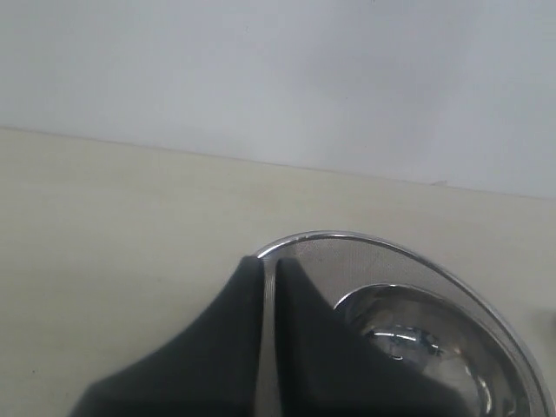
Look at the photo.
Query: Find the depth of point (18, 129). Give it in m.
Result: I'd estimate 0.595 metres.
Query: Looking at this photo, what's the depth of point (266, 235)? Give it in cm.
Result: Estimated at 48.8 centimetres.
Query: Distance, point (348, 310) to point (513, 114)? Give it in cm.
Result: Roughly 41.3 centimetres.
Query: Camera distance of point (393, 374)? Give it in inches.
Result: Its depth is about 2.4 inches.
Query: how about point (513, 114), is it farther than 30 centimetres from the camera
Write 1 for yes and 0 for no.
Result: 1
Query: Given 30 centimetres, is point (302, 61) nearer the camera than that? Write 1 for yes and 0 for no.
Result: 0
